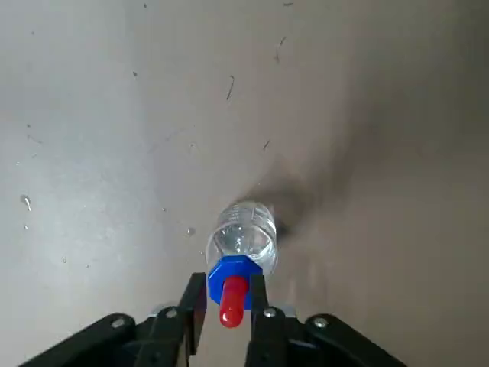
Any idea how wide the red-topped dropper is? about 1.3 centimeters
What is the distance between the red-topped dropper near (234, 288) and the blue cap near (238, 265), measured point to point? about 1.6 centimeters
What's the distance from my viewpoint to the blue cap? about 18.2 centimeters
